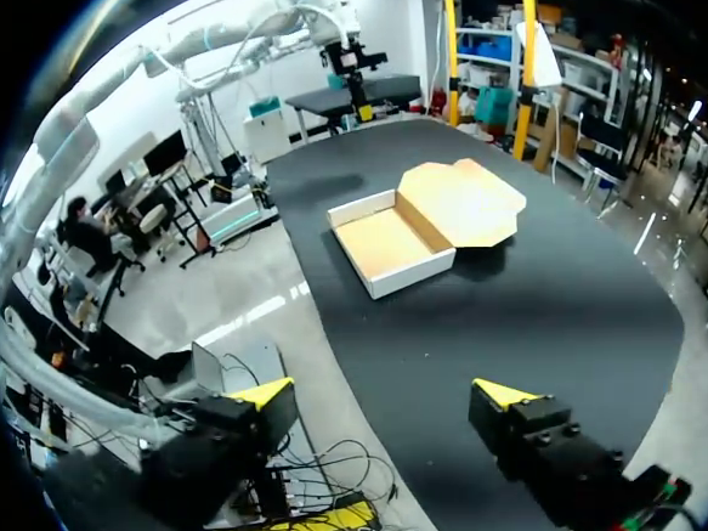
Q: Which one is more distant from the lens: the point at (340, 156) or the point at (532, 334)?
A: point at (340, 156)
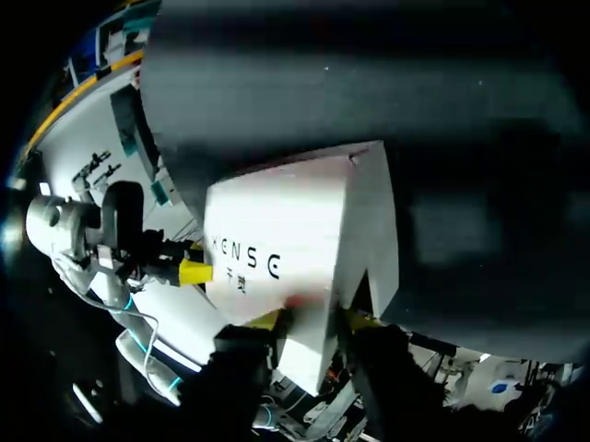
Q: Which one is more distant from the lens: the point at (383, 146) or the point at (231, 289)?
A: point at (231, 289)
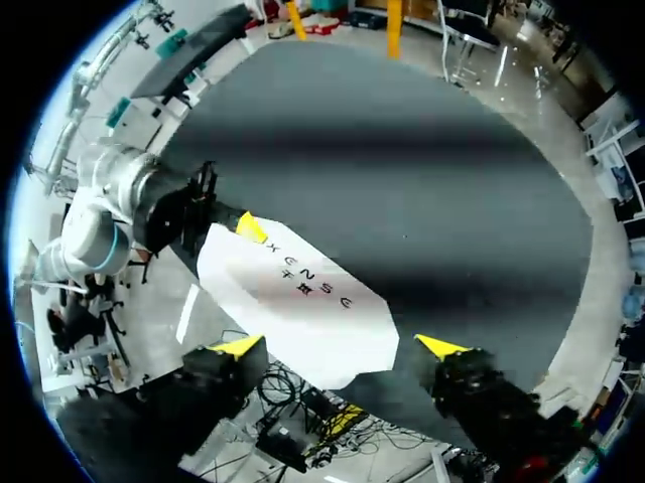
Q: Which one is more distant from the lens: the point at (314, 134) or the point at (219, 258)?
A: point at (314, 134)
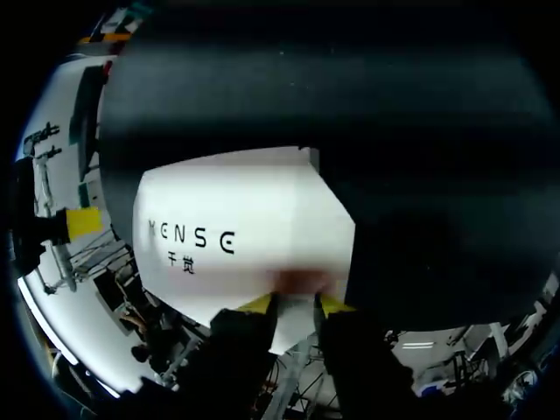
Q: Which one is more distant from the lens: the point at (157, 121) or the point at (184, 170)?
A: point at (157, 121)
